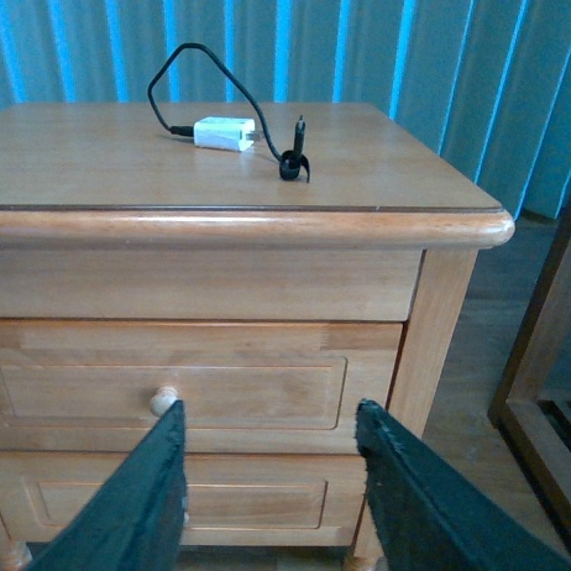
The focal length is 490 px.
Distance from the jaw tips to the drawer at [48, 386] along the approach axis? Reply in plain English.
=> About 24.2 cm.
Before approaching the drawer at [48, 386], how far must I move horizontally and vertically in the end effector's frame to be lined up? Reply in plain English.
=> Move the gripper 15.5 cm to the left and 19.5 cm down.
